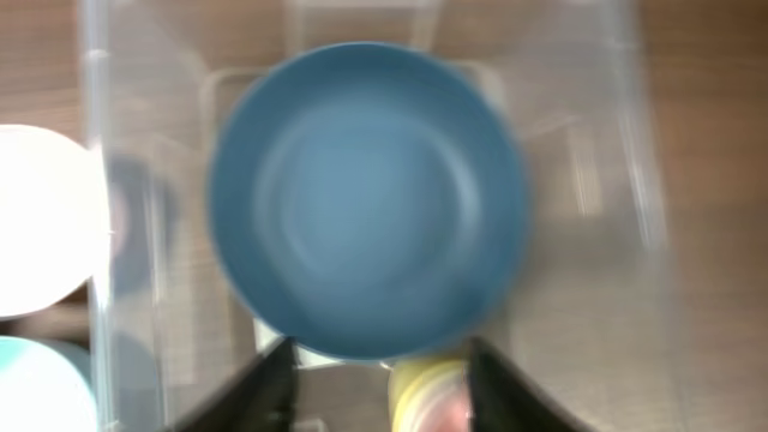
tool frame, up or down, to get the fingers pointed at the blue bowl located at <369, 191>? Down
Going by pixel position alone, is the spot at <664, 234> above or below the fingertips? Above
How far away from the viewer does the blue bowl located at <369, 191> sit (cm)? Around 29.2 centimeters
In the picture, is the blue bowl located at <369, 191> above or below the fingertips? Above
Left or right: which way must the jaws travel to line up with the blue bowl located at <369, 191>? Left
